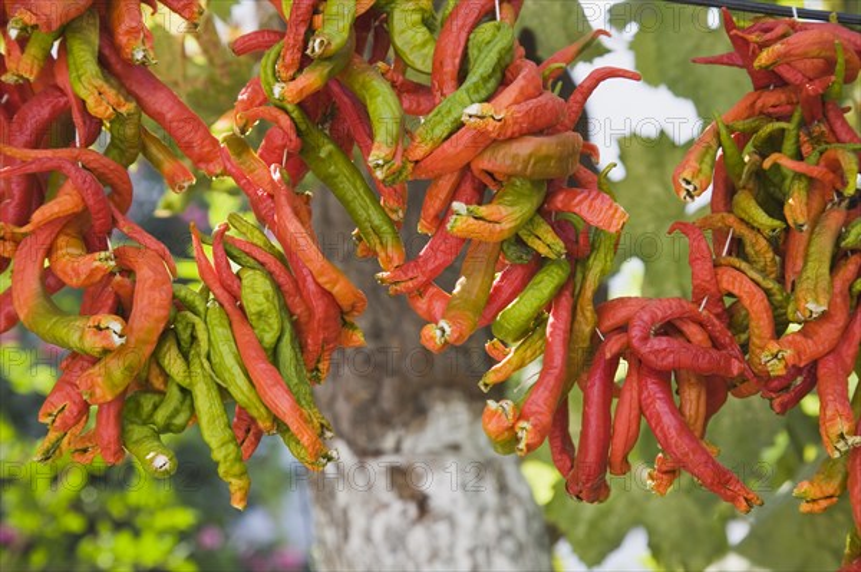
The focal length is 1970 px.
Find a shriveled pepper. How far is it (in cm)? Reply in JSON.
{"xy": [548, 376], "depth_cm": 95.2}
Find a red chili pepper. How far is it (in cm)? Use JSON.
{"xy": [260, 361], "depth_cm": 93.5}
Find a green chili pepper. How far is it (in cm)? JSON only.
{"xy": [340, 177], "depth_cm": 97.5}
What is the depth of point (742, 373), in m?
0.979
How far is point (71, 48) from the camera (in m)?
0.948
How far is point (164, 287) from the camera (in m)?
0.927
